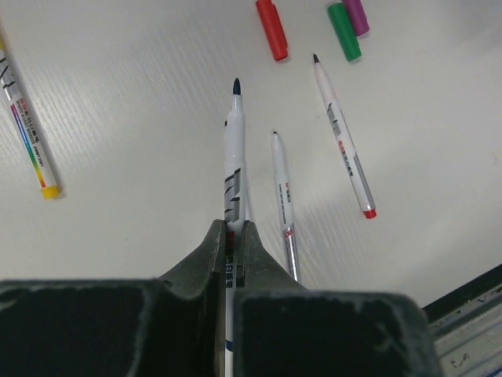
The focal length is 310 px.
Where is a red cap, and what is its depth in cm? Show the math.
Location: (272, 30)
Endpoints: (264, 32), (282, 26)
Span in the image = sqrt((282 - 264)^2 + (32 - 26)^2) = 19 px
Real span ≈ 1.4 cm
Depth = focal length * real span / span in the image = 310 * 1.4 / 19 = 22.8 cm
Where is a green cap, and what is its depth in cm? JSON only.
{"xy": [343, 31], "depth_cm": 22.6}
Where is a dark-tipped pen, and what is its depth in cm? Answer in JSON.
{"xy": [234, 157], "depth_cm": 13.2}
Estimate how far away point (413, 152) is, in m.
0.26
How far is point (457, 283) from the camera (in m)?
0.28
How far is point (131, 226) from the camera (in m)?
0.22
